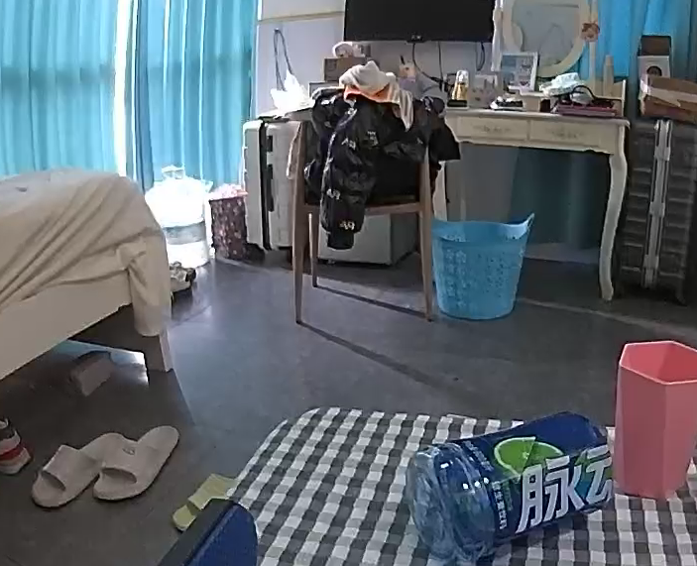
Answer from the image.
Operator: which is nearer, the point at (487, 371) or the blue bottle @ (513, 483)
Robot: blue bottle @ (513, 483)
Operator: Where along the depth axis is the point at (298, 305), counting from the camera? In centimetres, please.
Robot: 212.2
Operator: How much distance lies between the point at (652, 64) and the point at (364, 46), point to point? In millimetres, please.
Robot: 1320
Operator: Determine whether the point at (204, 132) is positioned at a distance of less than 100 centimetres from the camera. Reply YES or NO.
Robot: NO
